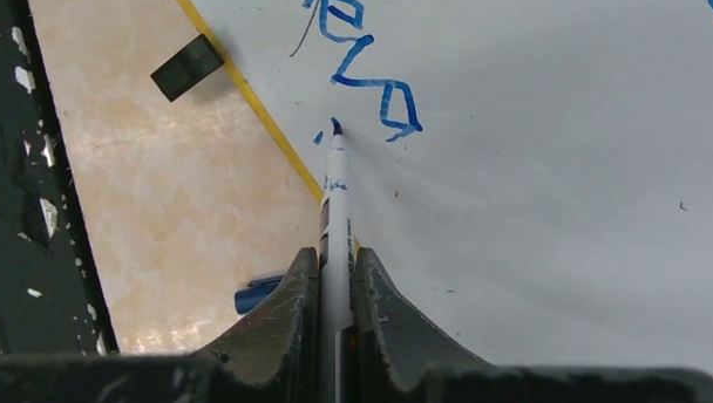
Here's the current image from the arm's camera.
Given point (x=243, y=41) and point (x=47, y=309), return the one farther from the camera. Use a full sentence. In this photo, of point (x=243, y=41) and point (x=47, y=309), the more distant one is point (x=47, y=309).
What depth would a depth sensor at the camera report for point (x=365, y=307)? Use a full sentence. Relative to the camera, point (x=365, y=307) sits at a depth of 9.4 cm.
How far from the camera would you say point (x=95, y=203) is? Use a full sentence. From the look of it, point (x=95, y=203) is 22.8 cm from the camera.
How far back from the lens is point (x=402, y=308)? Use a full sentence. From the look of it, point (x=402, y=308) is 9.4 cm from the camera.
How far into the scene is point (x=174, y=271), counting from the camera? Use a full sentence. The depth at point (x=174, y=271) is 23.5 cm.
Q: distance between point (x=365, y=307) and point (x=95, y=203)? Use a full sentence. The distance from point (x=365, y=307) to point (x=95, y=203) is 18.1 cm.
If I'm looking through this camera, how far away is point (x=691, y=124)? Use a full sentence. Point (x=691, y=124) has a depth from the camera of 12.2 cm.
